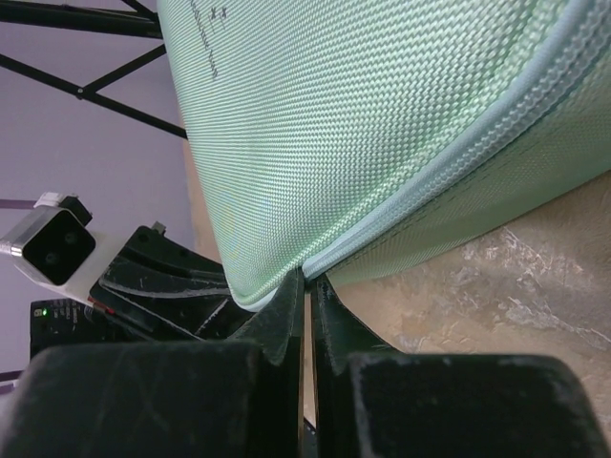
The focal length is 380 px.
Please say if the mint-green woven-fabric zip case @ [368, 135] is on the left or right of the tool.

That's right.

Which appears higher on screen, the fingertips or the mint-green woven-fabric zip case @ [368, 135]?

The mint-green woven-fabric zip case @ [368, 135] is higher in the picture.

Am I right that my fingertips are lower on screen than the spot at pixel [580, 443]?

No.

